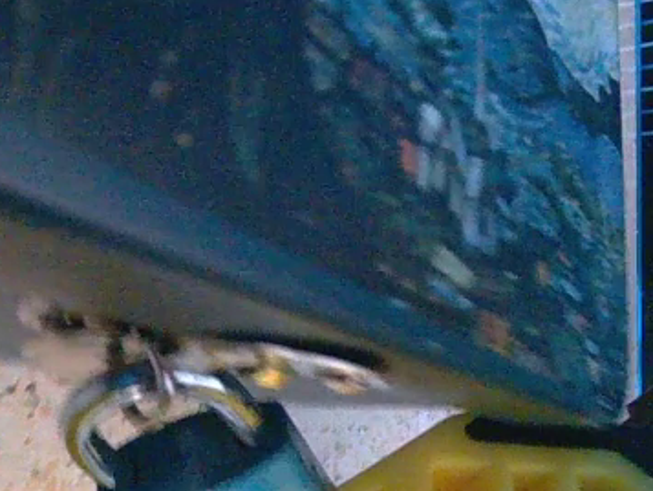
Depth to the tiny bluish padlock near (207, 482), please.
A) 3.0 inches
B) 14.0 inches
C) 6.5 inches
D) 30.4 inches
A
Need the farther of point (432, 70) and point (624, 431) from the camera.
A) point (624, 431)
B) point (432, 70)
A
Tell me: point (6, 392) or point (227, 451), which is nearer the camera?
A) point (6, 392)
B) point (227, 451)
B
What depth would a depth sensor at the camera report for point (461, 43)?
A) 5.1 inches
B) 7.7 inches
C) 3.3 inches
C
